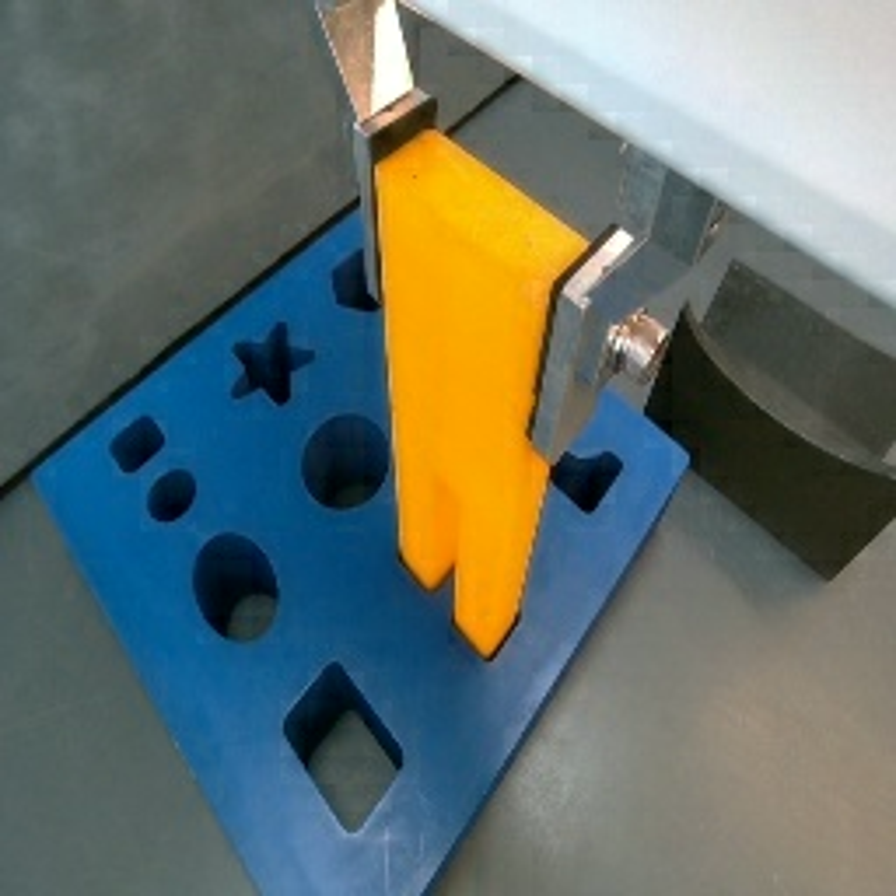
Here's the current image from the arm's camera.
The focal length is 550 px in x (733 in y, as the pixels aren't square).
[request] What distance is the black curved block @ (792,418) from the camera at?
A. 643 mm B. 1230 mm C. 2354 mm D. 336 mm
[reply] D
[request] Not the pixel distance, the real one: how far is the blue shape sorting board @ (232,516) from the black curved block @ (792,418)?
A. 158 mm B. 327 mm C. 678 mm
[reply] B
